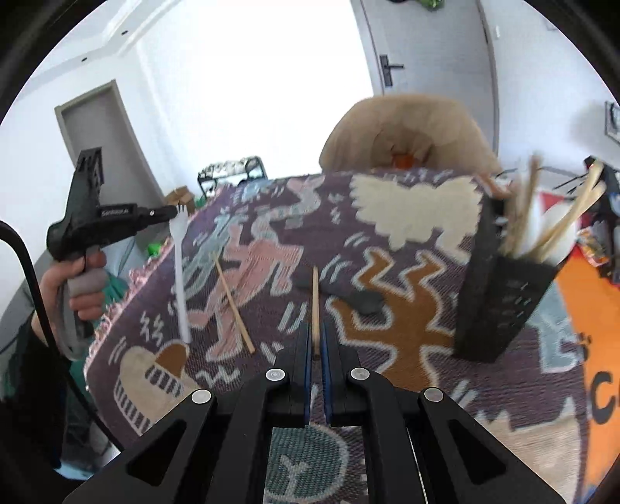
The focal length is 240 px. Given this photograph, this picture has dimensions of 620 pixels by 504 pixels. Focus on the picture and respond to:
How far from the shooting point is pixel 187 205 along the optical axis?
2234 mm

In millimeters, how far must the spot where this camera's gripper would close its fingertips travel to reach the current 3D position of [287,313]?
126

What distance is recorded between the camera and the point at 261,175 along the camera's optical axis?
1.841 m

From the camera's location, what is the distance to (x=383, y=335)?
0.205 metres

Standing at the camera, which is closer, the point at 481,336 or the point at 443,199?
the point at 481,336

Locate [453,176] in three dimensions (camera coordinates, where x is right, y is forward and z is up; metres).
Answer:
(0.279, 0.394, 0.181)

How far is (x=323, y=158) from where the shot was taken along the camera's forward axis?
0.706 m

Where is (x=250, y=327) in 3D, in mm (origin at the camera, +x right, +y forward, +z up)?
(-68, 248, -65)

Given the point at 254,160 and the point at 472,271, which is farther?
the point at 254,160

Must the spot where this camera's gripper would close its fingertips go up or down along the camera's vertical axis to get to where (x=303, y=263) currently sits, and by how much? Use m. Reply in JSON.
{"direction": "up", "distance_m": 0.040}

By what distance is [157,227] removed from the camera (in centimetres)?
222.5

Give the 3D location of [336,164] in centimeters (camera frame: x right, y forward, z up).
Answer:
(6.9, 67.7, 31.0)

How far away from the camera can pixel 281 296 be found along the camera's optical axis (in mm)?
271

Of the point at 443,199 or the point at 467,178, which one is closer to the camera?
the point at 443,199

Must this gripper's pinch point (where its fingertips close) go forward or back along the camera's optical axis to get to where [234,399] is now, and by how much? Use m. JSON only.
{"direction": "back", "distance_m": 0.064}

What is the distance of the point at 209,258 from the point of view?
368mm

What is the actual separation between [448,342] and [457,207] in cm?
23.3

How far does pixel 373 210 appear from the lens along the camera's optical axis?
1.173 ft

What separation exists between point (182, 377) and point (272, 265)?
0.600 feet

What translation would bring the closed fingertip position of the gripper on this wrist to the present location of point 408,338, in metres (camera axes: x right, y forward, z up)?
(0.084, 0.067, -0.028)

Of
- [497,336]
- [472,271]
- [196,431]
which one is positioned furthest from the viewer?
[472,271]

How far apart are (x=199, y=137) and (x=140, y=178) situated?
84.8 centimetres

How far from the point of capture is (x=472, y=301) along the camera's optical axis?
0.140 m

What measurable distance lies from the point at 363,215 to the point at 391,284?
5.73 inches

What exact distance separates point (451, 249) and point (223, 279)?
297 mm

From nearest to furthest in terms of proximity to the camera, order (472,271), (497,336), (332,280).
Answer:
1. (497,336)
2. (472,271)
3. (332,280)

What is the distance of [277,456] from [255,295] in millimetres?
184
